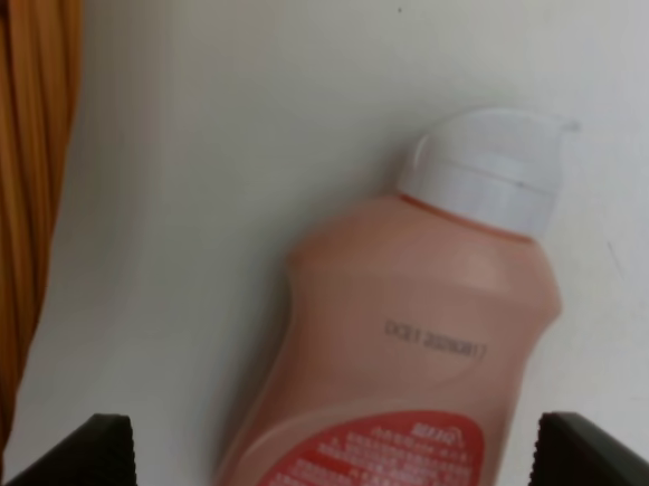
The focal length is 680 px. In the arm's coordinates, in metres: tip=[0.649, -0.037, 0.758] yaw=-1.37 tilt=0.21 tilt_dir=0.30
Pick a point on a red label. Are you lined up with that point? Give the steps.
Red label: at (391, 474)
Going straight down, the gripper lands at: (333, 437)
Gap right in the picture ≈ 0.010 m
Gap up in the picture ≈ -0.003 m
Picture right, in the arm's axes = (cos(yaw), sin(yaw)) = (cos(-1.37), sin(-1.37)) = (0.199, -0.980)
Picture up, in the arm's axes = (-sin(yaw), cos(yaw)) = (0.980, 0.199)
Move = gap right · picture right + gap up · picture up = 0.010 · (0.199, -0.980) + (-0.003) · (0.980, 0.199) = (-0.001, -0.010) m
Goal = tip + move = (0.649, -0.037) + (-0.001, -0.010) = (0.648, -0.047) m
Length of the move = √((-0.001)² + (-0.010)²) = 0.010 m
Lined up (within 0.02 m)? 0.010 < 0.02, so yes
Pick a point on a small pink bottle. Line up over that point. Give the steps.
Small pink bottle: at (373, 435)
Going straight down, the gripper lands at: (333, 437)
Gap right in the picture ≈ 0.007 m
Gap up in the picture ≈ 0.005 m
Picture right, in the arm's axes = (cos(yaw), sin(yaw)) = (cos(-1.37), sin(-1.37)) = (0.199, -0.980)
Picture up, in the arm's axes = (-sin(yaw), cos(yaw)) = (0.980, 0.199)
Move = gap right · picture right + gap up · picture up = 0.007 · (0.199, -0.980) + 0.005 · (0.980, 0.199) = (0.006, -0.006) m
Goal = tip + move = (0.649, -0.037) + (0.006, -0.006) = (0.655, -0.043) m
Length of the move = √(0.006² + (-0.006)²) = 0.008 m
Lined up already (within 0.02 m)? 0.008 < 0.02, so yes
